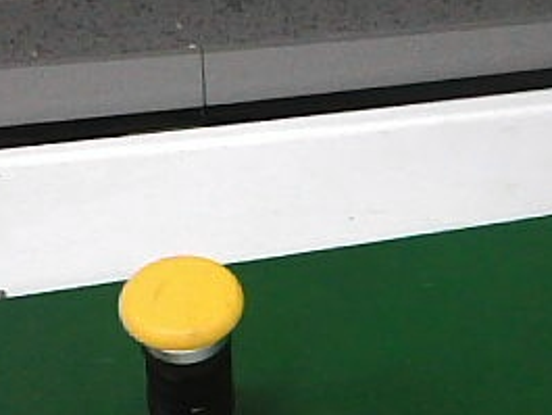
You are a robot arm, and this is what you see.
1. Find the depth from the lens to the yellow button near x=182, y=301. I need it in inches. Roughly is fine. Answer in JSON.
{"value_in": 12}
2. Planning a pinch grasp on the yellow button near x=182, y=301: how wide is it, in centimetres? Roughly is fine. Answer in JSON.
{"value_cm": 4}
